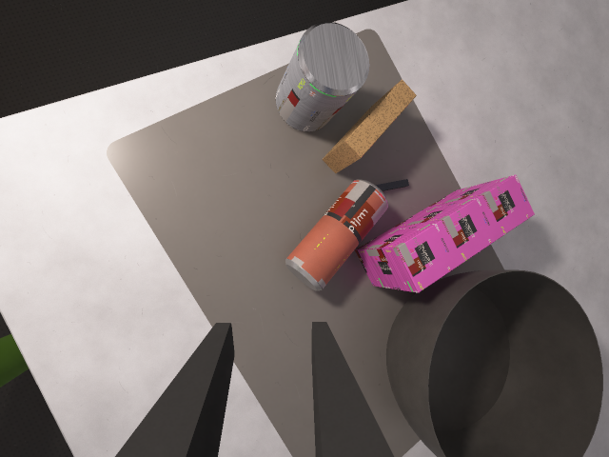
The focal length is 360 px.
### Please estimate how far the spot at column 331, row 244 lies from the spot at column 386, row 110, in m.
0.158

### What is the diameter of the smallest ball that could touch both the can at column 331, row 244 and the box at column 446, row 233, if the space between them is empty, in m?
0.010

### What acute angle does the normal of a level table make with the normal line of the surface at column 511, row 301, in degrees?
74

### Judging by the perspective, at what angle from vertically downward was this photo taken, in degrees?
17

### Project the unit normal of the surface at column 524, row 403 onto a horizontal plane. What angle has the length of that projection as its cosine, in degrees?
15

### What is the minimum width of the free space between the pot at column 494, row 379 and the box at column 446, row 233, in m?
0.019

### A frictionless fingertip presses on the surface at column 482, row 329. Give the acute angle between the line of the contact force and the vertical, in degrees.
0

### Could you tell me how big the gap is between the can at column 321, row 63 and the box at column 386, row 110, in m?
0.026

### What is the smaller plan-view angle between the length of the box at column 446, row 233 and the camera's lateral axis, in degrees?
29

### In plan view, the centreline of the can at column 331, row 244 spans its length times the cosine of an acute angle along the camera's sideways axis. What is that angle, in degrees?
48

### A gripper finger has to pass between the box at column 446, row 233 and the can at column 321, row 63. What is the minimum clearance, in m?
0.154

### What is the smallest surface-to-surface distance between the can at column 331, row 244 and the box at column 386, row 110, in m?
0.019

